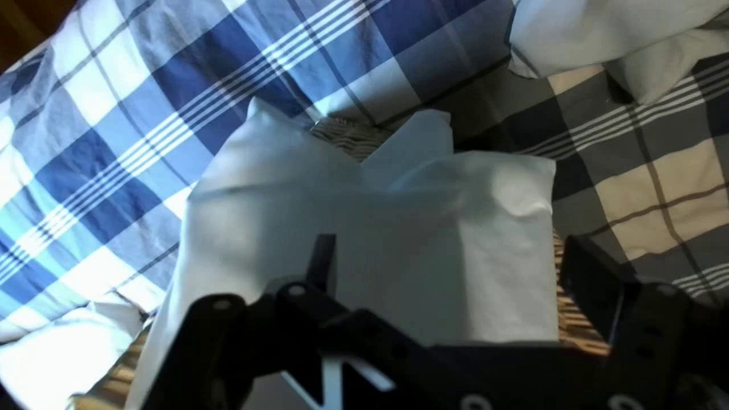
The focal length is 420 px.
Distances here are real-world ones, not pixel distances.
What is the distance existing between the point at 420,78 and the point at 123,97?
0.454 m

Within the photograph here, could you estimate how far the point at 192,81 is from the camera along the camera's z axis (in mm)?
610

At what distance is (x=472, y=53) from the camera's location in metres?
0.547

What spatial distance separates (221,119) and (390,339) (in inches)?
23.79

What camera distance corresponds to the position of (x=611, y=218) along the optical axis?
64.0 cm

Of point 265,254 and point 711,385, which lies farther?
point 265,254

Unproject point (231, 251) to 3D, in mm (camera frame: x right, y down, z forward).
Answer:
(-68, 22, 209)

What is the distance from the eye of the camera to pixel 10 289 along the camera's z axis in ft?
2.822

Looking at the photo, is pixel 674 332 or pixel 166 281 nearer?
pixel 674 332

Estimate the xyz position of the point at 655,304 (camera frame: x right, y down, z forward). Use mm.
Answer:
(75, 25, 108)

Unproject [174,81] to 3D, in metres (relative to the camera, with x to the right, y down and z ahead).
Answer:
(-0.284, -0.185, 0.613)

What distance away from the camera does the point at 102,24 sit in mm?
611

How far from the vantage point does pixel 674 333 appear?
9.0cm

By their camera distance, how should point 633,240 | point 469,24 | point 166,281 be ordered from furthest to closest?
point 166,281 → point 633,240 → point 469,24

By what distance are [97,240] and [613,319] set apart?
0.866m

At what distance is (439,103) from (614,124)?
9.41 inches

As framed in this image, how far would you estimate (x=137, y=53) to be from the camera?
0.609 meters

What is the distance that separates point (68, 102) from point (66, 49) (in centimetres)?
8.2

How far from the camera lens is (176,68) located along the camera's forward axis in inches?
23.83

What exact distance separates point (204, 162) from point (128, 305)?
1.306ft

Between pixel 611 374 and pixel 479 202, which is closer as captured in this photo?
pixel 611 374

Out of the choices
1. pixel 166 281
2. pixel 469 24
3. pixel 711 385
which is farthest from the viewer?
pixel 166 281

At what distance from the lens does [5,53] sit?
125.6cm
